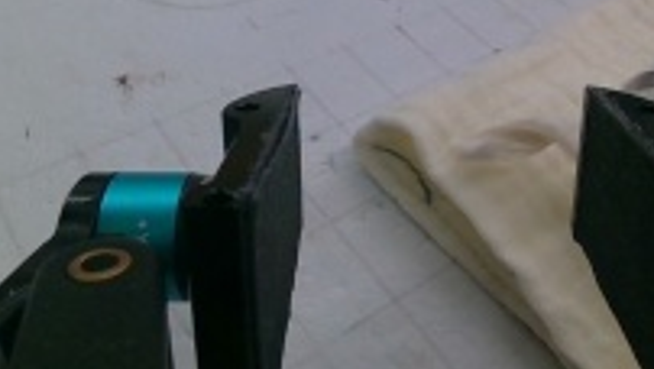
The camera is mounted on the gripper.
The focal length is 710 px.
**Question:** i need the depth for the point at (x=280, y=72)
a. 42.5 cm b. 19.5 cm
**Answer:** b. 19.5 cm

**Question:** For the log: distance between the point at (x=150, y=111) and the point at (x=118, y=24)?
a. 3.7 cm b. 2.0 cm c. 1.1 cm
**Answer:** a. 3.7 cm

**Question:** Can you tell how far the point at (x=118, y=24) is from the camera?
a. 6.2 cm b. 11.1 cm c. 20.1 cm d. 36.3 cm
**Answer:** c. 20.1 cm

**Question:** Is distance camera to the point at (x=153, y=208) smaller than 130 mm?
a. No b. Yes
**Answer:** b. Yes

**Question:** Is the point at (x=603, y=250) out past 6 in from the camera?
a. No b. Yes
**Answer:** a. No

